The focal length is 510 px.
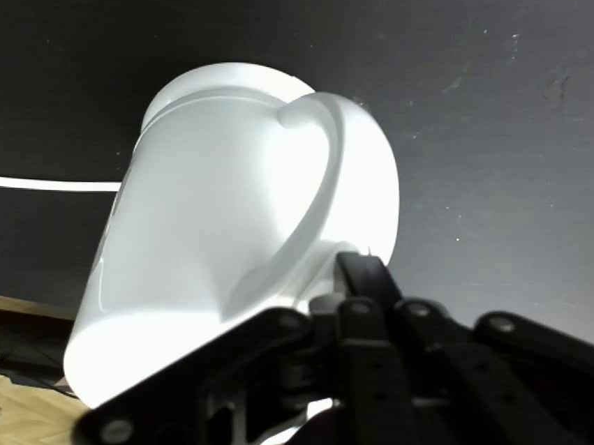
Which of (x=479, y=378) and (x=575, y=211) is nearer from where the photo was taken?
(x=479, y=378)

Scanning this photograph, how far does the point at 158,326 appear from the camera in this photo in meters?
0.189

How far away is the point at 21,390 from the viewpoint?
245.5cm

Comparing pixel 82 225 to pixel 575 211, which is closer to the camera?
pixel 575 211

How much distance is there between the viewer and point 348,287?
14.9cm

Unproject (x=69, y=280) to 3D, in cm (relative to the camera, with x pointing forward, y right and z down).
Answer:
(46.5, -21.2, 5.4)

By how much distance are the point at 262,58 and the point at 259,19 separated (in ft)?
0.076

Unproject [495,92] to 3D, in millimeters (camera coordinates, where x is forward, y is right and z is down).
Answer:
(314, 117, -77)

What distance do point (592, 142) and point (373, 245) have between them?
22.6cm

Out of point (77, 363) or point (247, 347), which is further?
point (77, 363)

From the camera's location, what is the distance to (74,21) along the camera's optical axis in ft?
0.950

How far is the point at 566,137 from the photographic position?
33.5cm

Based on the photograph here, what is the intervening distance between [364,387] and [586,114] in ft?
0.980

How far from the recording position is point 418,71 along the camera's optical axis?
0.305 meters

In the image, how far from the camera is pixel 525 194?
0.370 meters

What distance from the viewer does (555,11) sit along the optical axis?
11.00 inches

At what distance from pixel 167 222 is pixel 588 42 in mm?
247

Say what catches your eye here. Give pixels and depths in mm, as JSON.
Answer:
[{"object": "white kettle", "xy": [188, 215], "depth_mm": 212}, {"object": "looped handle", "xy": [368, 170], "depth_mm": 197}]
